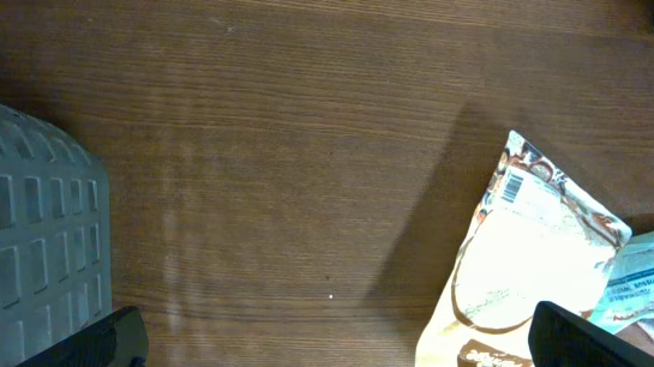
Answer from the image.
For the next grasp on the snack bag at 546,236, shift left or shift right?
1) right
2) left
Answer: 1
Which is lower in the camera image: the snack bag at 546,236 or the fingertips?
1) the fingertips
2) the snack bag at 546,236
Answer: 1
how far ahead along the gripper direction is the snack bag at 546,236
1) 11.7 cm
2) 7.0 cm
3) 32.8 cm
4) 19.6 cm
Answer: 4
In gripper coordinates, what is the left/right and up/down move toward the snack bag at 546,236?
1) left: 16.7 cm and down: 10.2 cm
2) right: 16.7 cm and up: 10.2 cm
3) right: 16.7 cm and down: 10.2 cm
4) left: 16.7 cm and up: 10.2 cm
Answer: 3
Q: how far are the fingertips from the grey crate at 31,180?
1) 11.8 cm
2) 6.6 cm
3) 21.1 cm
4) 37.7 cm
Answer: 3
